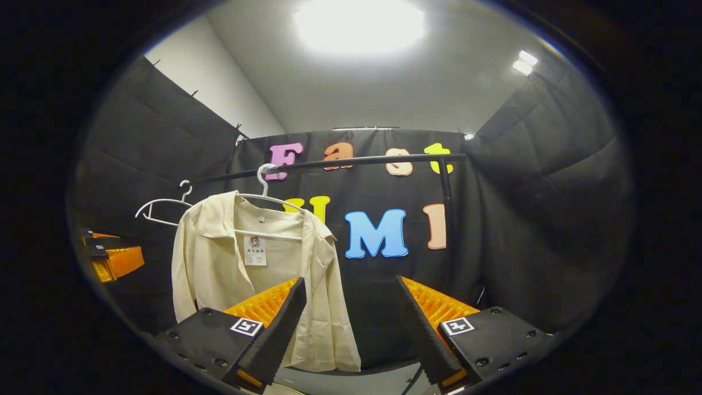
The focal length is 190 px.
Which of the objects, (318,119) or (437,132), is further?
(318,119)

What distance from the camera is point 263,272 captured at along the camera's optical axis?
1.220 feet

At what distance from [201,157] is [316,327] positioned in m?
1.332

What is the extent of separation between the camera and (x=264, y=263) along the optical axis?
0.377 m

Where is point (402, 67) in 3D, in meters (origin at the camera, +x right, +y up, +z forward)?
(0.638, 1.855, 1.712)

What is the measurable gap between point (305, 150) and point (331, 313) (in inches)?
45.94

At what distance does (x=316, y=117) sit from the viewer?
2.729 metres

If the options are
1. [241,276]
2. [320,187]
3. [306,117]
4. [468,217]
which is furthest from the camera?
[306,117]

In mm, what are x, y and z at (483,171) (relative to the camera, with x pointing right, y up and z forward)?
(835, 191, 935)

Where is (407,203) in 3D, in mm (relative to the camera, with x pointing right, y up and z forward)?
(329, -41, 1044)

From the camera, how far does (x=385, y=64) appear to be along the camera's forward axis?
168.5 cm

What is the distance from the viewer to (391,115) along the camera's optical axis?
8.675ft

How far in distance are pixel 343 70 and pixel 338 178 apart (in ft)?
5.901

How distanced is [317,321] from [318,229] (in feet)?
0.980

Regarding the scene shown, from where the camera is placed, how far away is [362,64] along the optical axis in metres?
1.716

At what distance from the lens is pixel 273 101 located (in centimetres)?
229.2

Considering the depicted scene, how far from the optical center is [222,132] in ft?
3.796

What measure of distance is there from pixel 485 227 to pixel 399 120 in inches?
98.96

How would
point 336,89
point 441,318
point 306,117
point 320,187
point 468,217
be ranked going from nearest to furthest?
point 441,318 → point 468,217 → point 320,187 → point 336,89 → point 306,117

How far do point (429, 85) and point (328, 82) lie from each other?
54.04 inches

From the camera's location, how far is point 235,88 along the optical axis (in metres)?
1.603

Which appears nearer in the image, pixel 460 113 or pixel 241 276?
pixel 241 276

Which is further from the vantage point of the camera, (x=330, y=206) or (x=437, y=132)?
(x=437, y=132)
